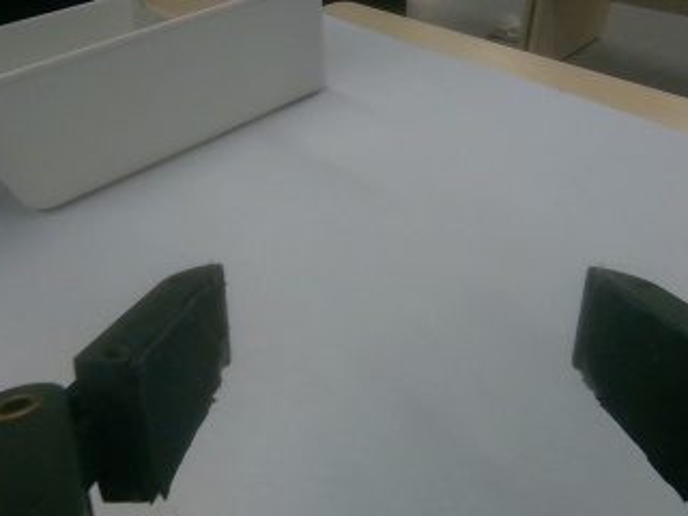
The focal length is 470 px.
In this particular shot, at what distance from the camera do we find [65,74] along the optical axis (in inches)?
11.44

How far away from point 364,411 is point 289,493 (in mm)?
46

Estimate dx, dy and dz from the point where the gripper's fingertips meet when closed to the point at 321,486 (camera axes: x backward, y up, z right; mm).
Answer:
(-78, -87, -22)

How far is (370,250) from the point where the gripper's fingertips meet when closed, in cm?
16.8

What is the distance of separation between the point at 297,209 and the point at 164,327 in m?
0.242

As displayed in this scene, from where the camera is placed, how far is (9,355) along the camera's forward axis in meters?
0.250

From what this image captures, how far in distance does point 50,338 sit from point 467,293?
226 mm

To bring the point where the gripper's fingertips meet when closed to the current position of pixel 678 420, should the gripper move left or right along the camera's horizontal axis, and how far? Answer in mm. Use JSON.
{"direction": "right", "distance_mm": 38}

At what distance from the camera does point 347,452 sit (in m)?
0.198

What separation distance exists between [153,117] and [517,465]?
317mm

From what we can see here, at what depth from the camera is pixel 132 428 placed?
6.7 cm

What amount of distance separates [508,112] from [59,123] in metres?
0.323

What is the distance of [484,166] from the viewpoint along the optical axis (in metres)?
0.325

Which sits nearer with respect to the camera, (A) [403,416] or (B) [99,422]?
(B) [99,422]

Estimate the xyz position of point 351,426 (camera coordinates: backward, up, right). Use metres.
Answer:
(-0.206, -0.074, 0.004)

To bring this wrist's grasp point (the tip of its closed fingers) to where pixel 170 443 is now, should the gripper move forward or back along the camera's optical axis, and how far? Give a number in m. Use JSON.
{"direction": "back", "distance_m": 0.038}

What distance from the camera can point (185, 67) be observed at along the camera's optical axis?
333 mm

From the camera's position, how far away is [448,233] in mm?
283

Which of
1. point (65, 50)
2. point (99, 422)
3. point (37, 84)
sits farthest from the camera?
point (65, 50)

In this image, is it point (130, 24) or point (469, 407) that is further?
point (130, 24)

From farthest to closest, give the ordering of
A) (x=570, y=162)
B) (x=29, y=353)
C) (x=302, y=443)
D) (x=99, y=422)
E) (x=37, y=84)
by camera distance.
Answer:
(x=570, y=162) > (x=37, y=84) > (x=29, y=353) > (x=302, y=443) > (x=99, y=422)

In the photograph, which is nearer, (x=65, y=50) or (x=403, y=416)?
(x=403, y=416)

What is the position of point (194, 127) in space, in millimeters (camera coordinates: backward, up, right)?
(-364, 100, -115)

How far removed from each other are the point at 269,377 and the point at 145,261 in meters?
0.120

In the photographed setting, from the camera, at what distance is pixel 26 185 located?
31.6cm

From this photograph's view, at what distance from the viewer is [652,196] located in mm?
289

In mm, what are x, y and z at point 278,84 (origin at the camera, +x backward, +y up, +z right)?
(-388, 143, -54)
